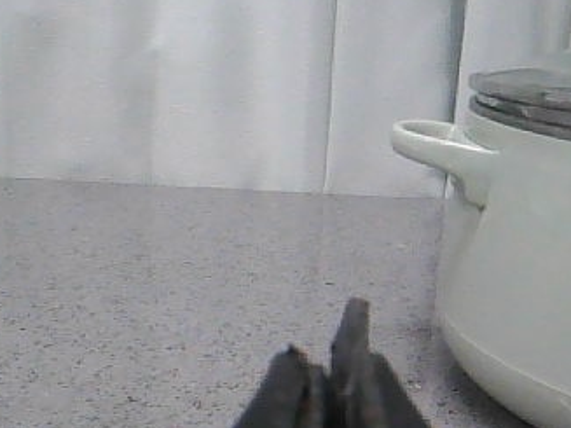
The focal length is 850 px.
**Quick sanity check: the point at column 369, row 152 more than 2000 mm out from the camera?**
no

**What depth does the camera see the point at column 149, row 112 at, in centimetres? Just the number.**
77.1

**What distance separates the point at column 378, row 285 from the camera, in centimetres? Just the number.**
54.3

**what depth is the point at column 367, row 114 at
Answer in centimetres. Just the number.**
77.5

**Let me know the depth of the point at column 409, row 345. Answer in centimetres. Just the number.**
45.0

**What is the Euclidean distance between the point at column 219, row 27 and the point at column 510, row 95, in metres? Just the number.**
0.453

